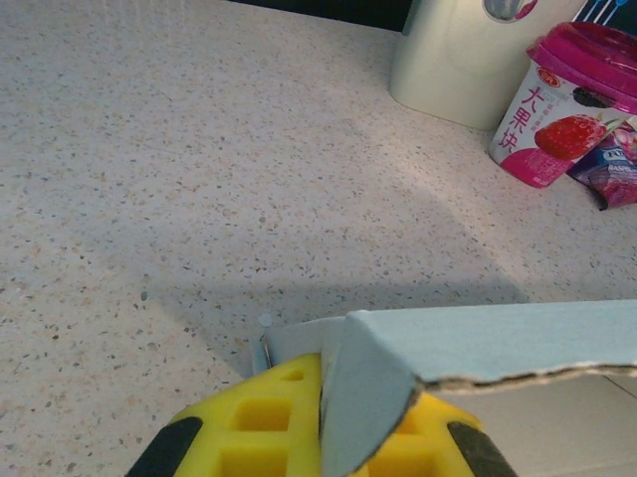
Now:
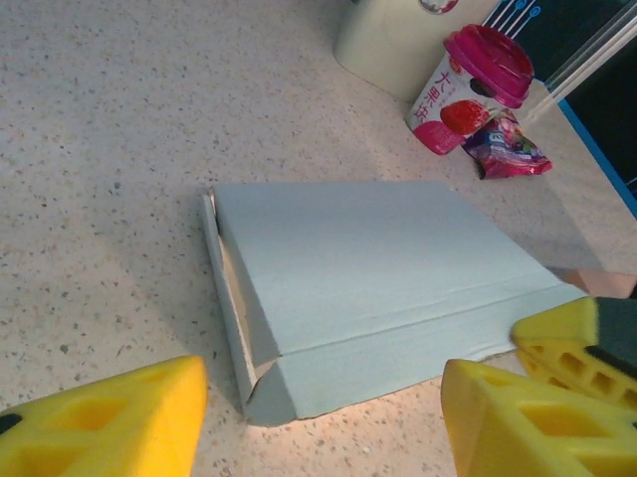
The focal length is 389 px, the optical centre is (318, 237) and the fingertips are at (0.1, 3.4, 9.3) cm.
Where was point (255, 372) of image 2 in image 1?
out of view
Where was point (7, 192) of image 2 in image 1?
[14, 326]
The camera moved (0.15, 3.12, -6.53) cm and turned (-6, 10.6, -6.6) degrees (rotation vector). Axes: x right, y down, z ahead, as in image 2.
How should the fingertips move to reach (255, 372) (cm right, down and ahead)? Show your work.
Match in image 1: out of view, so can't triangulate
Depth by eye ≈ 18.2 cm
Right of the camera = (x - centre x) × depth / focal length = (255 - 318) × 18.2 / 389 = -2.9 cm
Down from the camera = (y - centre y) × depth / focal length = (372 - 237) × 18.2 / 389 = 6.3 cm
From the fingertips = (right, down, depth) - fingertips = (-2.9, 6.3, 18.2) - (0.1, 3.4, 9.3) = (-3.0, 2.9, 8.9) cm
Would the fingertips close on that exact spot? no
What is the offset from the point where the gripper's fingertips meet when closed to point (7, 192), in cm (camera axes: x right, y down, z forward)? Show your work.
Match in image 1: (14, 326)
Lens distortion: small
With the camera's turn undone = (14, 326) rotated by (6, -10.6, 6.6) degrees = (-125, 251)
Shift in x = -125 - 7 = -132 px
Pixels from centre = -125 - 318 = -443 px
Depth = (focal length × move right - pixels from centre × move ahead) / shift = (389 × 0.15 - (-443) × (-6.53)) / (-132) = (58.35 - 2892.79) / (-132) = -2834.44 / (-132) = 21.5 cm
Right of the camera ≈ -17.5 cm
Down from the camera ≈ -2.6 cm
From the fingertips = (right, down, depth) - fingertips = (-17.5, -2.6, 21.5) - (0.1, 3.4, 9.3) = (-17.6, -6.0, 12.2) cm
Would the fingertips close on that exact spot? no
